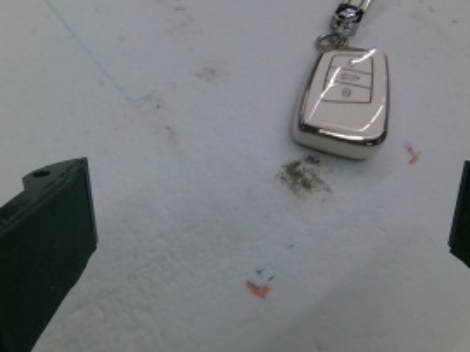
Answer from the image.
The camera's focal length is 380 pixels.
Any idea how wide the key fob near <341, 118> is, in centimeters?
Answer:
4.0
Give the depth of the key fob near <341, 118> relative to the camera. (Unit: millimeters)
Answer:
166
